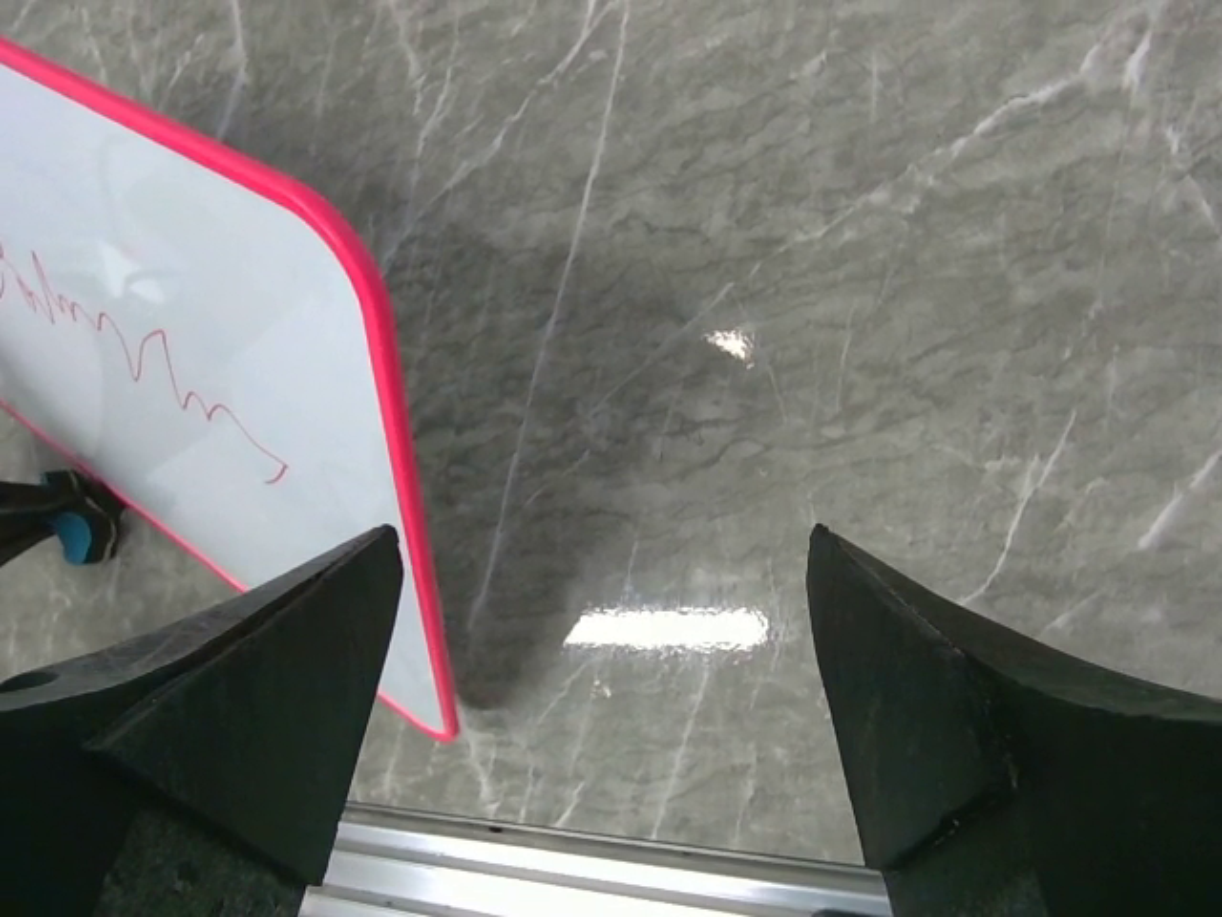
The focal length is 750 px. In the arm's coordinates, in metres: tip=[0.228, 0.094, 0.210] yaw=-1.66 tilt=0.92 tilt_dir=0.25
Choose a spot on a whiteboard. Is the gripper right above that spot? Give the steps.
Whiteboard: pixel (197, 325)
Spot straight below the gripper: (797, 484)
Gap right in the image ~ -0.162 m
Gap up in the image ~ 0.058 m
Image right, in the arm's axes = (cos(yaw), sin(yaw)) = (cos(-1.66), sin(-1.66)) = (-0.089, -0.996)
Image up, in the arm's axes = (-sin(yaw), cos(yaw)) = (0.996, -0.089)
Move = gap right * image right + gap up * image up = -0.162 * (-0.089, -0.996) + 0.058 * (0.996, -0.089) = (0.072, 0.156) m
Goal = tip + move = (0.228, 0.094) + (0.072, 0.156) = (0.300, 0.250) m
Distance to move = sqrt(0.072**2 + 0.156**2) = 0.172 m
Lined up (within 0.02 m)? 0.172 >= 0.02, so no
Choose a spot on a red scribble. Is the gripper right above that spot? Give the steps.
Red scribble: pixel (52, 306)
Spot straight below the gripper: (797, 484)
Gap right in the image ~ -0.285 m
Gap up in the image ~ 0.076 m
Image right, in the arm's axes = (cos(yaw), sin(yaw)) = (cos(-1.66), sin(-1.66)) = (-0.089, -0.996)
Image up, in the arm's axes = (-sin(yaw), cos(yaw)) = (0.996, -0.089)
Move = gap right * image right + gap up * image up = -0.285 * (-0.089, -0.996) + 0.076 * (0.996, -0.089) = (0.101, 0.277) m
Goal = tip + move = (0.228, 0.094) + (0.101, 0.277) = (0.329, 0.371) m
Distance to move = sqrt(0.101**2 + 0.277**2) = 0.295 m
Lined up (within 0.02 m)? 0.295 >= 0.02, so no
